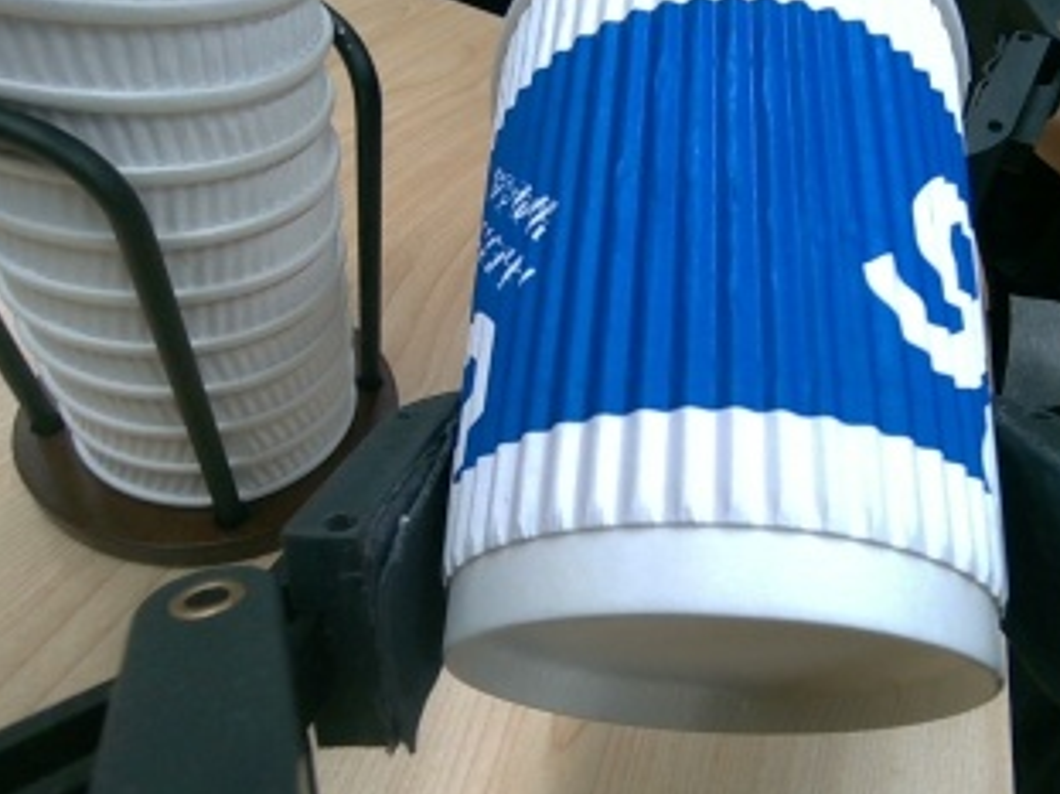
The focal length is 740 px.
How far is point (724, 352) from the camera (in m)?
0.063
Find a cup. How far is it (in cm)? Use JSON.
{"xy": [727, 332], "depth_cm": 6.3}
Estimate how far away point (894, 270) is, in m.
0.068
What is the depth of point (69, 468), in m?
0.210
